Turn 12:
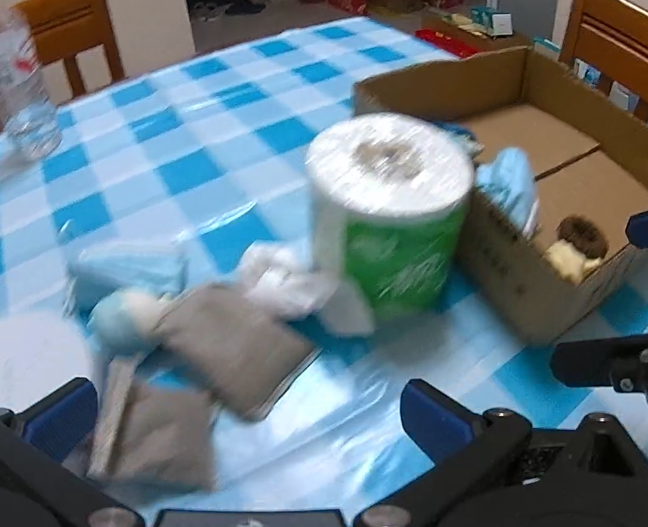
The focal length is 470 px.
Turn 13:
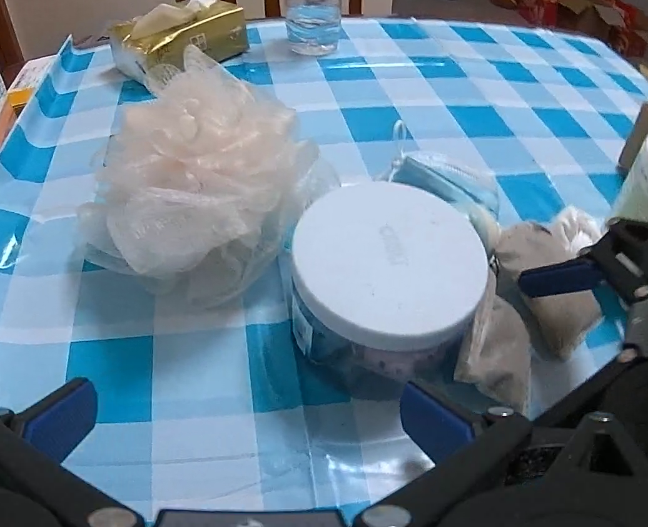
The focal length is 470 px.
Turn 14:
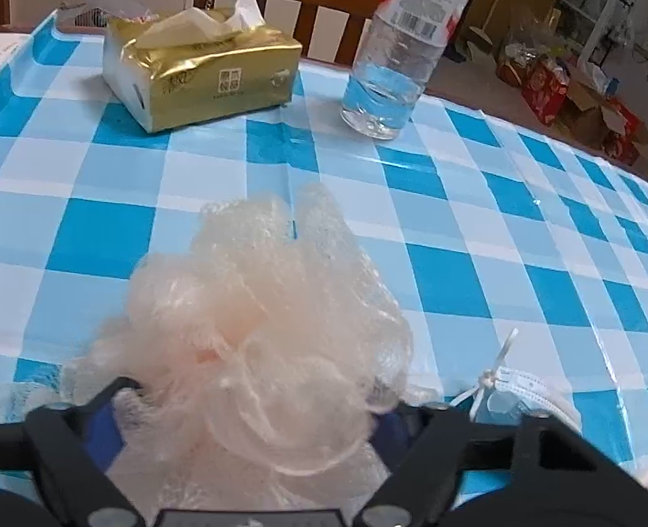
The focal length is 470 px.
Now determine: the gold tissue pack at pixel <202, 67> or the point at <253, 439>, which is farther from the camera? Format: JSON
{"value": "gold tissue pack at pixel <202, 67>"}
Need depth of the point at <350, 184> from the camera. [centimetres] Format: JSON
{"value_cm": 33.5}
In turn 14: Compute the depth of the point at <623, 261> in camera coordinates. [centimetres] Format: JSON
{"value_cm": 41.7}
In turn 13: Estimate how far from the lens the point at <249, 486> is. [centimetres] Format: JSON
{"value_cm": 21.0}
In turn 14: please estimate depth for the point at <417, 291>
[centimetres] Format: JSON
{"value_cm": 28.7}
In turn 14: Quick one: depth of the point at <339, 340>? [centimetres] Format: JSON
{"value_cm": 13.5}
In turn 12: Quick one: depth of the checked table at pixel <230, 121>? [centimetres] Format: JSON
{"value_cm": 48.2}
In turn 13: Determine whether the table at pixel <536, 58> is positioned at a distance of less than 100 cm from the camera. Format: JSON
{"value": true}
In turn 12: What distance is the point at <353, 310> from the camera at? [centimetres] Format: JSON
{"value_cm": 27.8}
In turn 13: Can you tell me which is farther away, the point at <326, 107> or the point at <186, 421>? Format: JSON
{"value": "point at <326, 107>"}
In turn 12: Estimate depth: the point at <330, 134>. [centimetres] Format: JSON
{"value_cm": 28.3}
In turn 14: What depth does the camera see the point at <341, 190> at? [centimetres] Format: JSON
{"value_cm": 32.6}
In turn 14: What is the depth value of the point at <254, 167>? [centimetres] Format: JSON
{"value_cm": 31.4}
